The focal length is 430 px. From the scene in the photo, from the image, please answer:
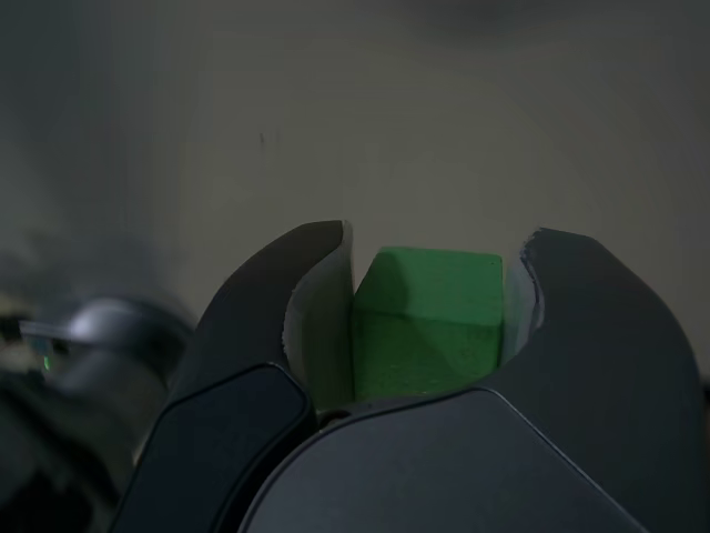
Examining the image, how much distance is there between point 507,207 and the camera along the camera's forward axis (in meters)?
0.19

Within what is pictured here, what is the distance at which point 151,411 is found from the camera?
256mm

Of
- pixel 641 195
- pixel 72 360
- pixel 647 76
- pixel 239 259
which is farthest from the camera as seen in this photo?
pixel 72 360

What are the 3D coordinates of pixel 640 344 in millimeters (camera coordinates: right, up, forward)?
(44, -12, 66)

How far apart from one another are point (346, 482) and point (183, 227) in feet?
0.67

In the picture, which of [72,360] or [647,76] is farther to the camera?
[72,360]

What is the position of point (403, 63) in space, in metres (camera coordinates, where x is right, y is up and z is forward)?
(0.020, 0.079, 0.167)

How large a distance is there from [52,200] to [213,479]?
247mm

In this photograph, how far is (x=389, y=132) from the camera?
0.594ft

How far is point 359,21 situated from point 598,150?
0.343 ft

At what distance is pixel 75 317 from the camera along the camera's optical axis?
27.0 centimetres

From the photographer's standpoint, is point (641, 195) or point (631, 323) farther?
point (641, 195)

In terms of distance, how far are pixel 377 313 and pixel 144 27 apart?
16.6 cm

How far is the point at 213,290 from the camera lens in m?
0.25

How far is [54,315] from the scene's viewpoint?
0.918 feet

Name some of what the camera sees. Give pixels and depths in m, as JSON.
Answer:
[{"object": "green cube", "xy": [427, 322], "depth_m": 0.101}]

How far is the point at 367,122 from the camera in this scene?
7.16 inches

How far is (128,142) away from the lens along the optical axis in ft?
0.70
